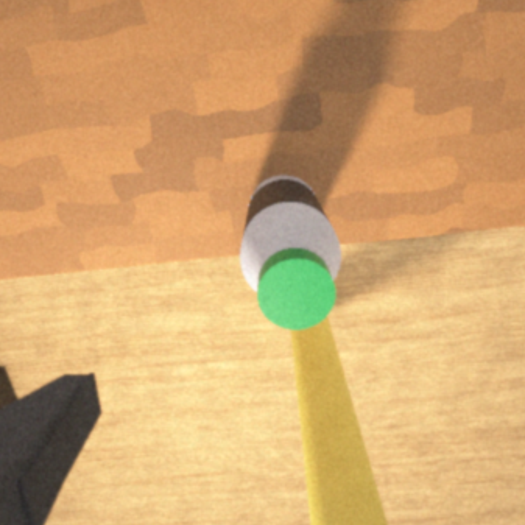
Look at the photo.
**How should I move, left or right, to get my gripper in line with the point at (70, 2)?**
The point at (70, 2) lies to the gripper's left.

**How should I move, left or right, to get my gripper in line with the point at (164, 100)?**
The point at (164, 100) lies to the gripper's left.

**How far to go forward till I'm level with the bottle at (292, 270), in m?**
The approach-axis offset between the TCP and the bottle at (292, 270) is 0.063 meters.

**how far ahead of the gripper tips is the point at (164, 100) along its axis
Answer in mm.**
To be level with the point at (164, 100), the gripper must still advance 196 millimeters.

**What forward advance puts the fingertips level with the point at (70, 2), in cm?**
The approach depth from the fingertips to the point at (70, 2) is about 19.6 centimeters.

